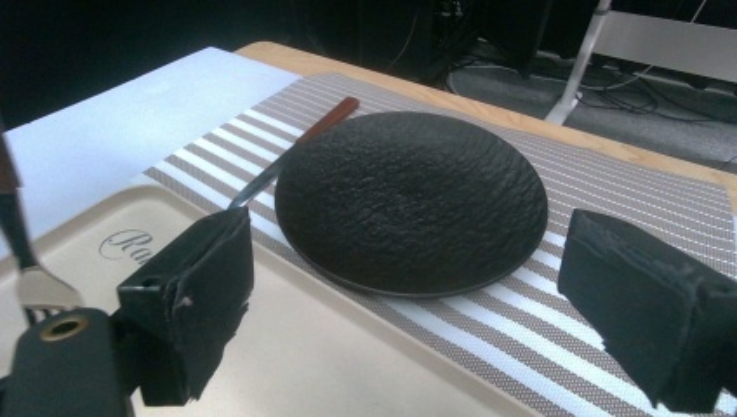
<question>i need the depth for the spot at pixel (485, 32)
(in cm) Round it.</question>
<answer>185 cm</answer>
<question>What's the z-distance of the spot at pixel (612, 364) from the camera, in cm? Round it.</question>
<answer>22 cm</answer>
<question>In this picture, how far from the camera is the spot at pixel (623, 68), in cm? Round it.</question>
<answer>177 cm</answer>
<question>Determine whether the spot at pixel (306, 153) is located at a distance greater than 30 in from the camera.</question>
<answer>Nope</answer>
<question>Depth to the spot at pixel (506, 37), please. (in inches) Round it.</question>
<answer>66 in</answer>
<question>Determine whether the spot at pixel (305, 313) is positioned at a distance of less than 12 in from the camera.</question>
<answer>Yep</answer>
